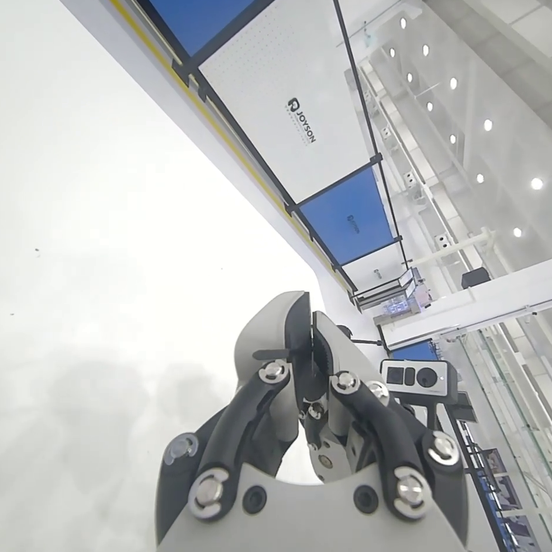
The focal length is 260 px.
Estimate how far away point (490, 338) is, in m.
4.298
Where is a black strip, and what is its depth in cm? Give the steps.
Location: (375, 158)
Opposite edges: (299, 207), (381, 155)
Size in pixels = sqrt((381 - 299)^2 + (207 - 155)^2) = 97 px
Actual size ≈ 87.0 cm
Distance = focal length * actual size / size in pixels = 260 * 87.0 / 97 = 233.2 cm
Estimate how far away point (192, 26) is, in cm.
157.1
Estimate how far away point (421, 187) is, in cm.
479.2
